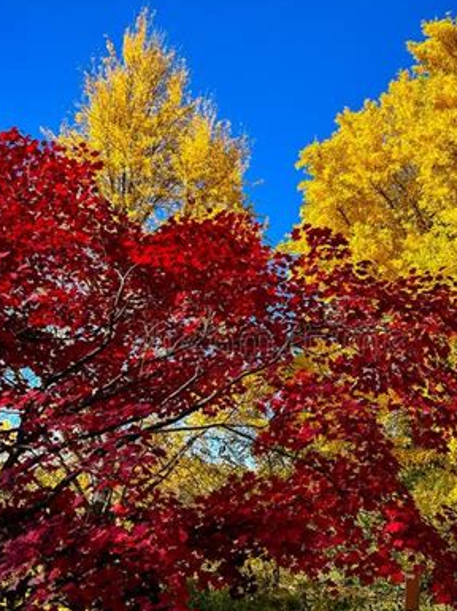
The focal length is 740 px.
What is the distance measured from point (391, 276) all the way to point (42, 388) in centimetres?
805

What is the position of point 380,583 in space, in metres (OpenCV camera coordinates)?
(3.38, 6.21, 16.12)

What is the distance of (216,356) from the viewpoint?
165 inches

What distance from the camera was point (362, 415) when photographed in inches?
171

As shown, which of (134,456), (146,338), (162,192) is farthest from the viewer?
(162,192)

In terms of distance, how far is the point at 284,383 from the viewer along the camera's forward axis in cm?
468

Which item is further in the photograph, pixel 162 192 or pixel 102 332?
pixel 162 192

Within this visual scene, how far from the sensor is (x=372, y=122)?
12.0m

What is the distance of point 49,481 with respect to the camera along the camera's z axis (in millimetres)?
10174

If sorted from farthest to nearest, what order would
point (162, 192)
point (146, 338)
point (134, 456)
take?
point (162, 192), point (146, 338), point (134, 456)

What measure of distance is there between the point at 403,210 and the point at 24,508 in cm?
991

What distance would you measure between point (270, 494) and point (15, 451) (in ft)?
4.37

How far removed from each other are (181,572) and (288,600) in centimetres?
1450

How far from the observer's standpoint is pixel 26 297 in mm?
4574

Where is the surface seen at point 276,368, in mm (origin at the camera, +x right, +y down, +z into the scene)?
(314, 411, 4744)

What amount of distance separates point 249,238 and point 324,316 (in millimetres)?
794

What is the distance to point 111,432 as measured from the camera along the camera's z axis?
11.4 ft

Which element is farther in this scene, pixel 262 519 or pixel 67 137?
pixel 67 137

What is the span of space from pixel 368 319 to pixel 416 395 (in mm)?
592

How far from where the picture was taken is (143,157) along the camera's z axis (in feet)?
41.8

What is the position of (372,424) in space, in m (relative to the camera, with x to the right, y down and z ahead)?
(0.85, 0.71, 4.32)

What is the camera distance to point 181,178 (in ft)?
42.0

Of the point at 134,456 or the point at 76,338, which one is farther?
the point at 76,338
